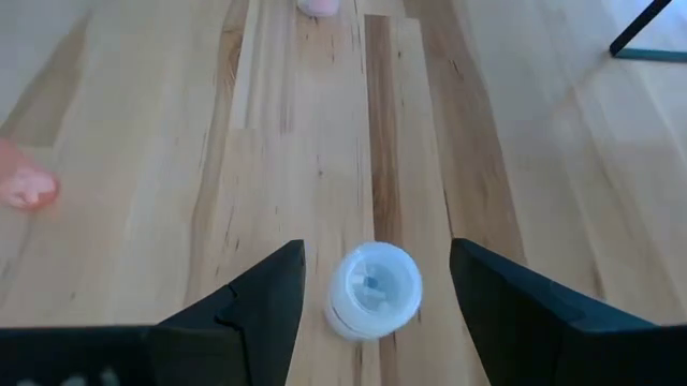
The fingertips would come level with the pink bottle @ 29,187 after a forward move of 7.7 cm.
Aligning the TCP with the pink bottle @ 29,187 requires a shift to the left.
